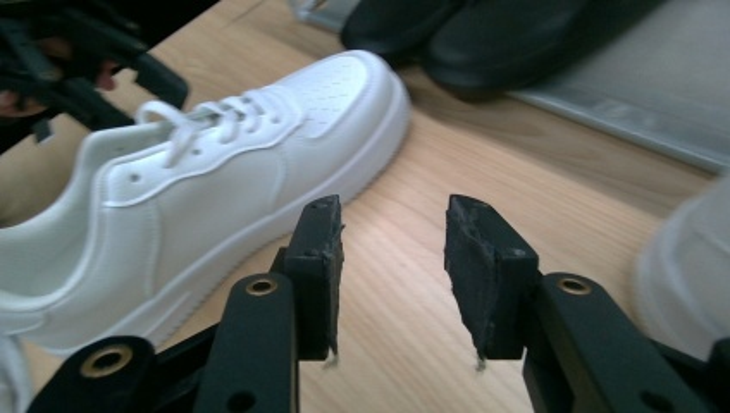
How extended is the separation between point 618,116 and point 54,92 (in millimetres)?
334

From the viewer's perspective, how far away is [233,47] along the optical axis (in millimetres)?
423

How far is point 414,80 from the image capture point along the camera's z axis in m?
0.31

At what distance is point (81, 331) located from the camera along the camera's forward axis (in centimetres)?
19.4

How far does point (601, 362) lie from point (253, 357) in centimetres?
5.0

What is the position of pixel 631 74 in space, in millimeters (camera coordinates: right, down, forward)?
(180, -89, 251)

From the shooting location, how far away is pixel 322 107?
0.23m

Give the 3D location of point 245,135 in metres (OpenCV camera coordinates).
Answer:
(-0.065, -0.039, 0.204)

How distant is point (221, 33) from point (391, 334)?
0.42 m

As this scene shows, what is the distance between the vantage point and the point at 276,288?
0.231ft

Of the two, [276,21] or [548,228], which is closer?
[548,228]

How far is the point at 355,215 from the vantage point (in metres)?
0.25

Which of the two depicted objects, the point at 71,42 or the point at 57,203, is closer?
the point at 57,203

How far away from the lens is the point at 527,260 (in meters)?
0.07

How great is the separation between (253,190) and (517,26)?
0.675 ft

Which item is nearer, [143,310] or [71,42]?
[143,310]

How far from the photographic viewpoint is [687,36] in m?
0.26
